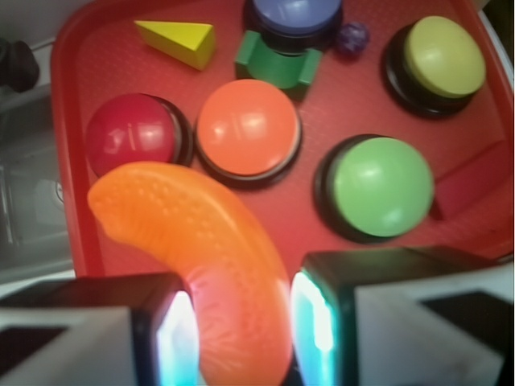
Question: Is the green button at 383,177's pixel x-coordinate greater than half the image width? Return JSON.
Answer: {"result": "yes"}

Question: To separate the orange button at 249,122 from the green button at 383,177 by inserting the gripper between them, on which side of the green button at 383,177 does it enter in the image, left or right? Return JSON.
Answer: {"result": "left"}

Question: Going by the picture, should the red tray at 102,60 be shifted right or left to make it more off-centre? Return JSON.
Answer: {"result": "left"}

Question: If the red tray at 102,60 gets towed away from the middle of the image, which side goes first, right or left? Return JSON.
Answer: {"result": "left"}

